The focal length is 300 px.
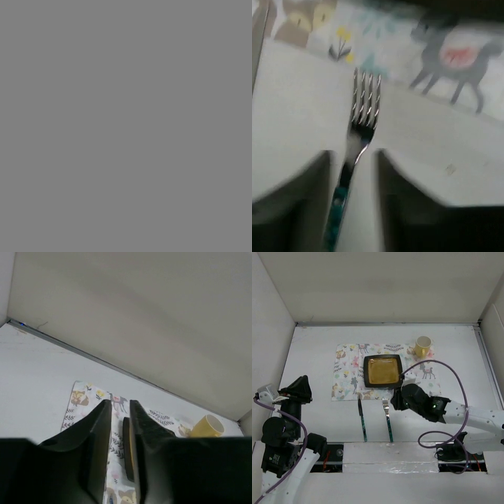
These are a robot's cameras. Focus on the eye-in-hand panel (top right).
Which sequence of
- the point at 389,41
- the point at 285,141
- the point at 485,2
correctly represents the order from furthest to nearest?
the point at 285,141 → the point at 389,41 → the point at 485,2

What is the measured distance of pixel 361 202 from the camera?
0.25 metres

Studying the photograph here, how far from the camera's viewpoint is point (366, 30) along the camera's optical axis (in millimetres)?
250

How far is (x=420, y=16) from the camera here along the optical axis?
237mm

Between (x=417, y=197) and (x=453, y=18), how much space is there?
0.599ft

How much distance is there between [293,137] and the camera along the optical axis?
0.27 m

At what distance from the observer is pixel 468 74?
0.23 m

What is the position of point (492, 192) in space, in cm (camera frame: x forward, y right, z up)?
(22.5, 8.4, -4.9)

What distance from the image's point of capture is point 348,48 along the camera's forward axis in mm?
254

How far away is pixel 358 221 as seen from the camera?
9.84 inches

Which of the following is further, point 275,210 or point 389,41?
point 389,41

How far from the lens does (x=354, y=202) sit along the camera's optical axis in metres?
0.25

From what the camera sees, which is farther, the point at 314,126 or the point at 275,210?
the point at 314,126

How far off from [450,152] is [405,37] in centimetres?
9.9

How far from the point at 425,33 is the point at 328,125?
0.11m

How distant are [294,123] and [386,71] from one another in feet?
0.31

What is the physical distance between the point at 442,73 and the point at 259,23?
7.07 inches

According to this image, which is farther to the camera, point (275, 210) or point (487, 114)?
point (487, 114)

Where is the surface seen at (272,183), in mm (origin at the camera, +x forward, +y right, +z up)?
(271, -97, -53)

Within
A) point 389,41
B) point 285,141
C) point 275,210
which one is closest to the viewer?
point 275,210

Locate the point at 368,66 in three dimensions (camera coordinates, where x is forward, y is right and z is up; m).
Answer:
(0.250, -0.008, 0.050)

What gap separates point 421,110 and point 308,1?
143 millimetres

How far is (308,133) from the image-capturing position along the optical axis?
0.26 meters
